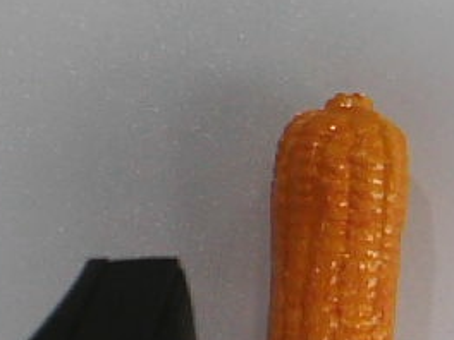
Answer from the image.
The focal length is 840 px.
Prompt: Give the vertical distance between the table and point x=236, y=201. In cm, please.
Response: 0.0

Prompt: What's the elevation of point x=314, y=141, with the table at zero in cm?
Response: 4.3

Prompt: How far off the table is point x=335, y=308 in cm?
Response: 4.3

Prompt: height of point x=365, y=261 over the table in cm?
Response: 4.3

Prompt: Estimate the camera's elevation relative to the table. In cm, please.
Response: 30.2

